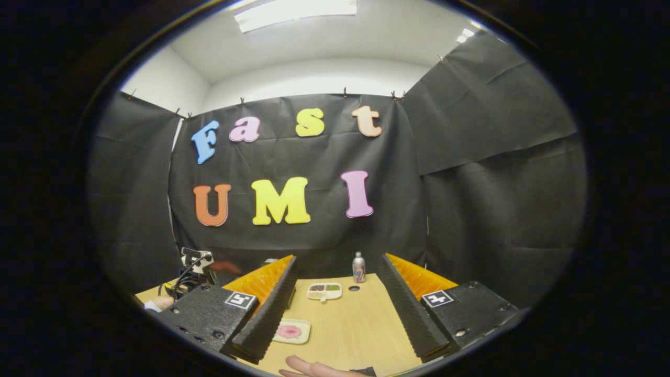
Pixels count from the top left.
**Question:** Estimate the true distance between the surface at x=314, y=76 and the surface at x=286, y=198.
**Answer:** about 51.3 in

**Question:** Estimate the true distance between the surface at x=303, y=74 and the surface at x=356, y=184.
**Answer:** about 52.6 in

**Question:** Estimate the true distance between the surface at x=415, y=229 and the surface at x=311, y=299.
**Answer:** about 30.0 in

**Question:** how far away is the surface at x=303, y=74 from the camera in this shot
**Answer:** about 47.7 in

**Question:** Less than 70 in between the lens and the surface at x=286, y=198? Answer yes or no.
**Answer:** yes

**Question:** Need to know if the surface at x=356, y=184 is further from the camera than the surface at x=311, y=299. Answer yes or no.
**Answer:** yes

**Question:** Report the depth value at the surface at x=323, y=254.
**Answer:** about 36.2 in

**Question:** How far does the camera sit from the surface at x=314, y=76?
**Answer:** about 47.4 in

